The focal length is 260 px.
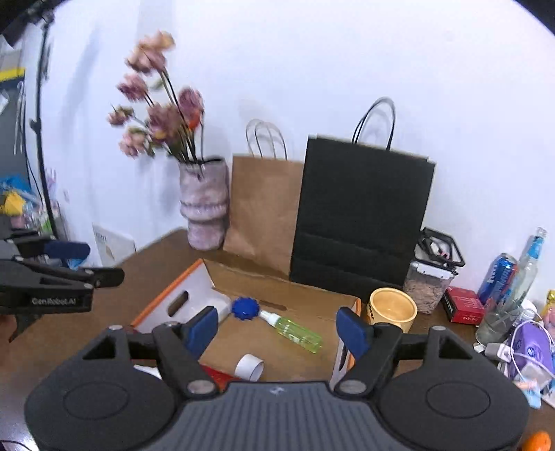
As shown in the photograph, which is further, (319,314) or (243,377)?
(319,314)

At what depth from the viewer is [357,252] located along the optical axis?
1.689ft

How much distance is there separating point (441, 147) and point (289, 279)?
467 mm

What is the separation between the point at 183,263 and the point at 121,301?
19.8cm

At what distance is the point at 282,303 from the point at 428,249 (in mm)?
317

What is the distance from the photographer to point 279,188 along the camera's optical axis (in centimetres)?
58.1

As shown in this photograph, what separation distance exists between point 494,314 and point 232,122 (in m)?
0.810

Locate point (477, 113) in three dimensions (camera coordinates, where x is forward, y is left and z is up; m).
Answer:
(0.371, -0.425, 0.293)

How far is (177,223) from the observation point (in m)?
0.868

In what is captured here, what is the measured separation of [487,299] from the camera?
478 millimetres

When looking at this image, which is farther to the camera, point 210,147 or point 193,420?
point 210,147

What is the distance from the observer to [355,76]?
0.453 meters

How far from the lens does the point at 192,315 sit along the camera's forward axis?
0.439 metres

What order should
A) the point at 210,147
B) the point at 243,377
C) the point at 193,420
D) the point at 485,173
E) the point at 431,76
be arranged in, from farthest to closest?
1. the point at 210,147
2. the point at 485,173
3. the point at 431,76
4. the point at 243,377
5. the point at 193,420

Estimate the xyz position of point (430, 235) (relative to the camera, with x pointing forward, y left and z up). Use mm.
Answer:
(489, -328, 33)

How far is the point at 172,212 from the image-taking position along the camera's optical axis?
853 mm

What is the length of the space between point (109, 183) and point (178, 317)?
0.883 metres

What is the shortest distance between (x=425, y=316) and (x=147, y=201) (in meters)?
0.978

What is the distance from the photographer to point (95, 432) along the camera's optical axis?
1.27 inches

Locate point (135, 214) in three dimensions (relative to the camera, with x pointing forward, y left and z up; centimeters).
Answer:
(95.6, 60.0, 15.0)

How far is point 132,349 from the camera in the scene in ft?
0.258

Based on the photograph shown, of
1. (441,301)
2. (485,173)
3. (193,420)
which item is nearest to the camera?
(193,420)

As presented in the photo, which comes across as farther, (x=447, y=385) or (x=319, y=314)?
(x=319, y=314)
